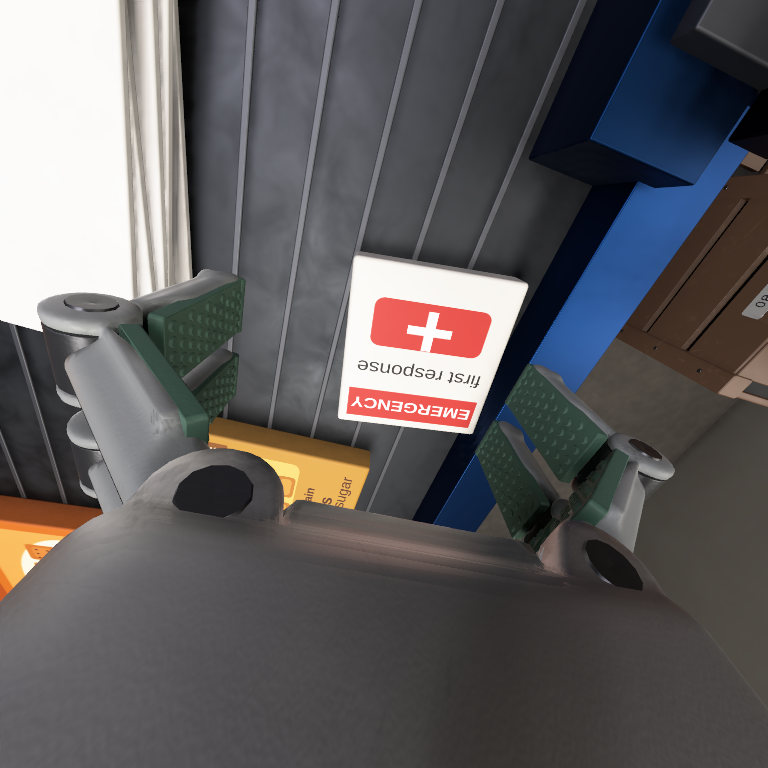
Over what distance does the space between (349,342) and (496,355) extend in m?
0.185

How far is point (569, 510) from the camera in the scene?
0.073 m

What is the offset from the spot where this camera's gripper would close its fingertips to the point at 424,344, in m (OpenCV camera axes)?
(0.052, -0.047, 0.251)

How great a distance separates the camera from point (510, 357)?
0.413 metres

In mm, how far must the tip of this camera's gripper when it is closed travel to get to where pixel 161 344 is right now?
76

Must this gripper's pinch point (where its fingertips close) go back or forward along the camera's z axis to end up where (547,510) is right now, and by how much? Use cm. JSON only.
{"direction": "back", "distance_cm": 2.1}

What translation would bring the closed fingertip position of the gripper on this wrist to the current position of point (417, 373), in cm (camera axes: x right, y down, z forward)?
(4.6, -1.2, 27.1)

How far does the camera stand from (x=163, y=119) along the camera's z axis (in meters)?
0.271

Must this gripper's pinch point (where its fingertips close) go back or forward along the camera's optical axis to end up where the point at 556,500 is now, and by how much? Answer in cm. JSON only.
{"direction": "back", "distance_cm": 2.5}

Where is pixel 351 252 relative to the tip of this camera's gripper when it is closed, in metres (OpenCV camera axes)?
(-0.037, -0.156, 0.241)

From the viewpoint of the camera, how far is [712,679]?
34 millimetres

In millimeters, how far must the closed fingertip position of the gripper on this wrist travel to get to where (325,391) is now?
342

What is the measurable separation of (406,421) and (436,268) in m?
0.208

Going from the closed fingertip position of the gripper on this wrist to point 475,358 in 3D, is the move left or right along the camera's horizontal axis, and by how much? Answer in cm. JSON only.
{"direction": "right", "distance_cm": 11.8}

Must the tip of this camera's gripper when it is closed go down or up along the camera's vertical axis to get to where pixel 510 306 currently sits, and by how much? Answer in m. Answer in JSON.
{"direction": "up", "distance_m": 0.088}

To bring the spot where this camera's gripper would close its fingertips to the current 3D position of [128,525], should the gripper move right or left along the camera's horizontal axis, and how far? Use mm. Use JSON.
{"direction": "left", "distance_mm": 22}

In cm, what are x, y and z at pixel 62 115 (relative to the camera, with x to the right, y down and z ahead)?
(-25.6, -21.4, 24.6)

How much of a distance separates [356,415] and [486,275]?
0.794 ft

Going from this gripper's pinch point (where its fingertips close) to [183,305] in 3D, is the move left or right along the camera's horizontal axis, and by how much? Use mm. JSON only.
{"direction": "left", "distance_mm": 48}

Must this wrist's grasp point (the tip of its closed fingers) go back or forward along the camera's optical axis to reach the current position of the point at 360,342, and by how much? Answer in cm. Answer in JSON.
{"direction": "forward", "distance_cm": 24.9}
